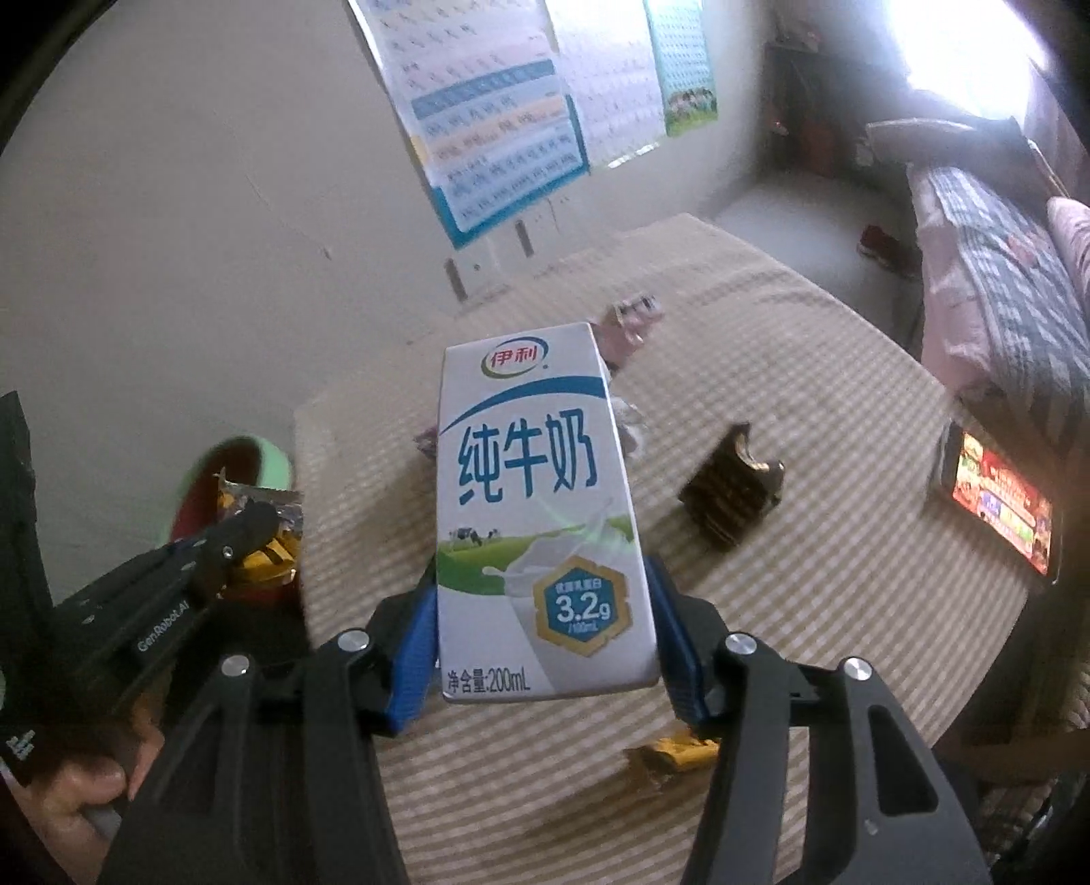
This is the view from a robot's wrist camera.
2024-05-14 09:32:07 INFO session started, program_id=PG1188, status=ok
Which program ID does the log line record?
The log line records program ID PG1188.
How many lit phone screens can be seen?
Just one
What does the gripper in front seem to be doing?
It seems to be holding a milk carton above a table with a checked cloth.
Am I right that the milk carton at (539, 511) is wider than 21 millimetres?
yes
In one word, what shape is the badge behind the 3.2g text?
Hexagon
